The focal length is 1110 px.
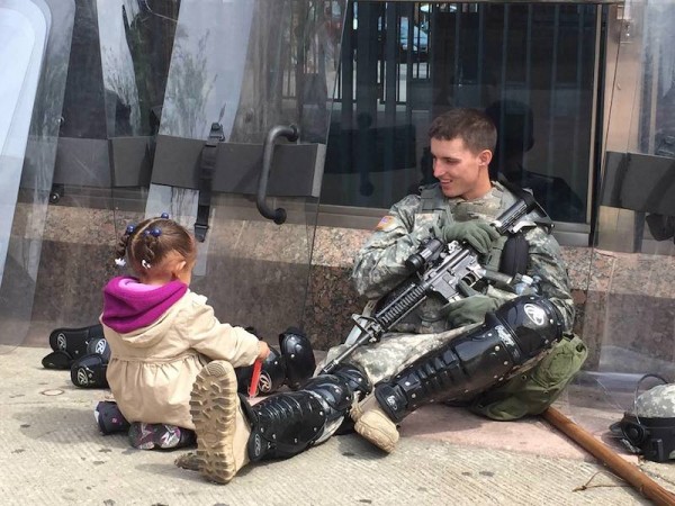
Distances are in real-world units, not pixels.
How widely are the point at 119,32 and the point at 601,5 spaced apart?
208cm

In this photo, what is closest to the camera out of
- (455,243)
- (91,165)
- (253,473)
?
(253,473)

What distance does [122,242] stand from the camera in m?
3.45

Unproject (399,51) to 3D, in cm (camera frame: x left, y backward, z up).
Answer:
(-29, -511, 93)

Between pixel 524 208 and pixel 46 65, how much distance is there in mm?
2186

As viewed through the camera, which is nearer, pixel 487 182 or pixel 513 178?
pixel 487 182

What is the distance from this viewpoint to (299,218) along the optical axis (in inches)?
178

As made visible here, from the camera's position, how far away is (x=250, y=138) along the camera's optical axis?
14.6ft

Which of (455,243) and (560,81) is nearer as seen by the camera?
(455,243)

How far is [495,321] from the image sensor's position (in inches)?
140

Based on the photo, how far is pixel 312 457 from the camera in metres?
3.47

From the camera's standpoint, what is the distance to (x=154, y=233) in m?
3.36

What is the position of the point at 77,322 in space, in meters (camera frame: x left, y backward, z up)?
(1.15, -4.86, -0.30)

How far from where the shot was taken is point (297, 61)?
176 inches

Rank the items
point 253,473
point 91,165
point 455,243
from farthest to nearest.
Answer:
point 91,165, point 455,243, point 253,473

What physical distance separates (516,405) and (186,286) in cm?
127

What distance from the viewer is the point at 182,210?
4531 mm

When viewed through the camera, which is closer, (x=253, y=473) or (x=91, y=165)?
(x=253, y=473)

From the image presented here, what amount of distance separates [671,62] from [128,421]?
222cm

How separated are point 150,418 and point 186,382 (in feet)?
0.59

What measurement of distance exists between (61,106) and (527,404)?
2.40 metres

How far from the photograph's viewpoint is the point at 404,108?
515 centimetres

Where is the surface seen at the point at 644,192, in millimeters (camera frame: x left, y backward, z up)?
(-1072, -3863, 210)
